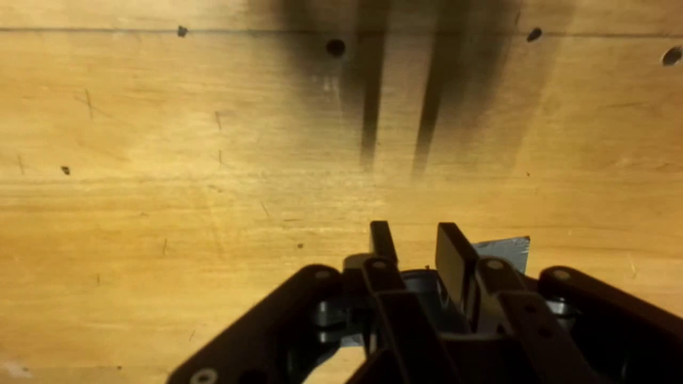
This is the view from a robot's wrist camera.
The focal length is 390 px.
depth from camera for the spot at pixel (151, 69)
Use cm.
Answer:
Maybe 18.3 centimeters.
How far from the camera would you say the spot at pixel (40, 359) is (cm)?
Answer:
Close to 35.5 centimeters.
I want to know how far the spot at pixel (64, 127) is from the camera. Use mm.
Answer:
Maybe 203 millimeters.
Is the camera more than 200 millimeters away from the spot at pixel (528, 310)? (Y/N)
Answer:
N
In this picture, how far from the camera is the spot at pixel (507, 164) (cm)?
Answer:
About 22.5 centimeters from the camera.
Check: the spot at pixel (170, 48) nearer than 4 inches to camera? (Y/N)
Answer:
N
